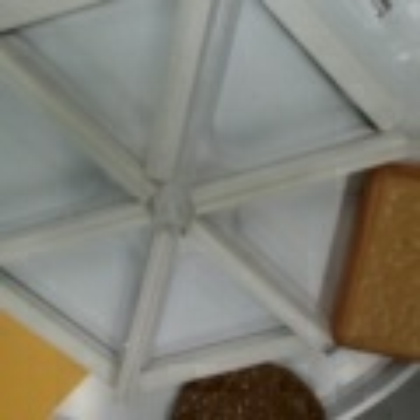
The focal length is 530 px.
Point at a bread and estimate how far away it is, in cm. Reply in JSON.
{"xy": [264, 390], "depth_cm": 24.7}
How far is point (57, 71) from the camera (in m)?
0.19
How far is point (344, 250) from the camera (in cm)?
22.6
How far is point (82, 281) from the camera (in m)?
0.23
